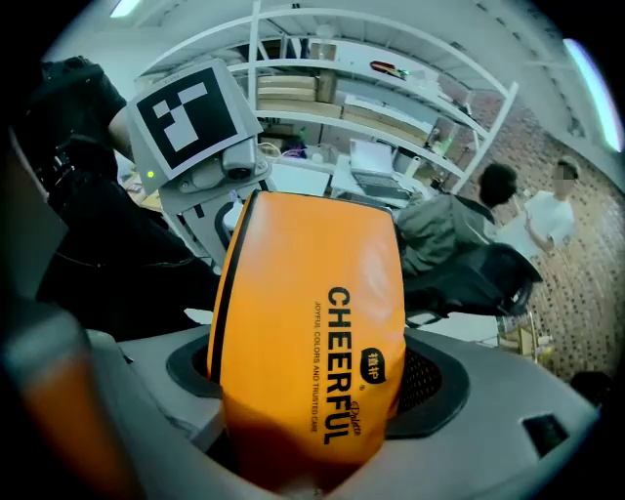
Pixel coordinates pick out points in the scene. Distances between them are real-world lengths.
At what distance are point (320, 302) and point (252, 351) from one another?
38mm

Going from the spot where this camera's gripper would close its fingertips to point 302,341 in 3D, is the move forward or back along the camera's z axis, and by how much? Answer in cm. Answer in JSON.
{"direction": "back", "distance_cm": 4.8}

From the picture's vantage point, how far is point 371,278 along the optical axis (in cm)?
7.4

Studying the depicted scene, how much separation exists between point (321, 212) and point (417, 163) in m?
1.712

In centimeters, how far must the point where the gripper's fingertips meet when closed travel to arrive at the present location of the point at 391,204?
109.9

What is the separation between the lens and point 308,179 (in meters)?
0.968

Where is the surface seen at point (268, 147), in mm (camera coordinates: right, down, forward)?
(-466, -1156, 1481)

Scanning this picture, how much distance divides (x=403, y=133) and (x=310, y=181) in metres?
1.084

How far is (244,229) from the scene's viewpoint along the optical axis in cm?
7.6

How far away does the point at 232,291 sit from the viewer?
0.210 feet

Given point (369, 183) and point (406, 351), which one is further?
point (369, 183)

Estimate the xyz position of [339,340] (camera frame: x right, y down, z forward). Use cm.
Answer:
(1.4, 4.2, 6.1)

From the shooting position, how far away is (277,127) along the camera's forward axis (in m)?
1.494

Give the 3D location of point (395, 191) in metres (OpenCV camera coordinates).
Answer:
(0.685, -0.446, 1.030)

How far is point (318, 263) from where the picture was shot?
7.4 cm

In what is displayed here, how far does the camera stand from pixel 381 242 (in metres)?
0.082

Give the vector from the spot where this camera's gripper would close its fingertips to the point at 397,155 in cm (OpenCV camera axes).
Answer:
(89.3, -96.9, 108.5)

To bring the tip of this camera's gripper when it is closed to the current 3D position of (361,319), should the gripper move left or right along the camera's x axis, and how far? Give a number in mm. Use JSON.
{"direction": "right", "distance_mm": 33}

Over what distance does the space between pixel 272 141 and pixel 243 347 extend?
193.5cm

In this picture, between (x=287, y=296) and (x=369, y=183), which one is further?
(x=369, y=183)

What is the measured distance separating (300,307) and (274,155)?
188.0 centimetres

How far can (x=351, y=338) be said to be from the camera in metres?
0.061

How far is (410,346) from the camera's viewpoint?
60mm
